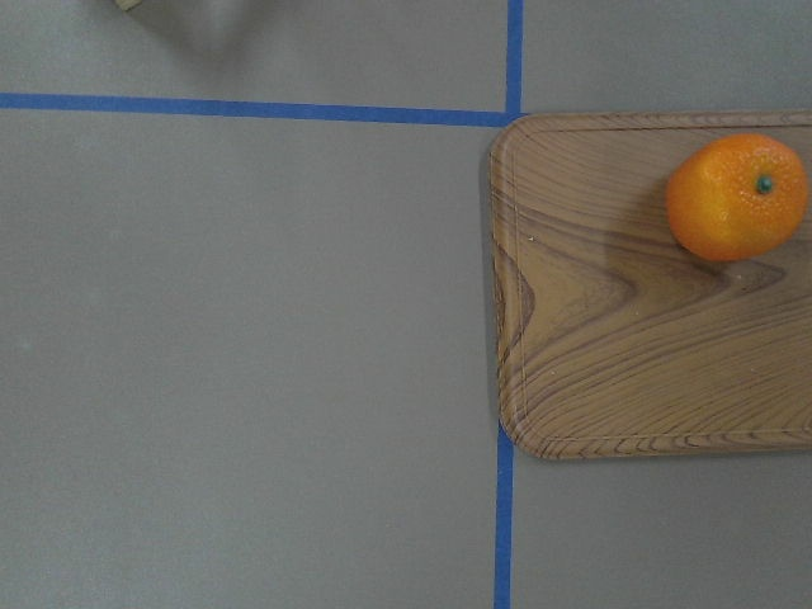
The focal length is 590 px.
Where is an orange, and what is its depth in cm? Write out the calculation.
Pixel: (736, 196)
Endpoints: (720, 139), (755, 257)
Size in pixels = sqrt((755 - 720)^2 + (257 - 139)^2) = 123 px
Actual size ≈ 6.9 cm
Distance from the camera = focal length * actual size / size in pixels = 590 * 6.9 / 123 = 33.1 cm
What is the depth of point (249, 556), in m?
0.36
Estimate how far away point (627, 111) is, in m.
0.39
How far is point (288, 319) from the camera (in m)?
0.37
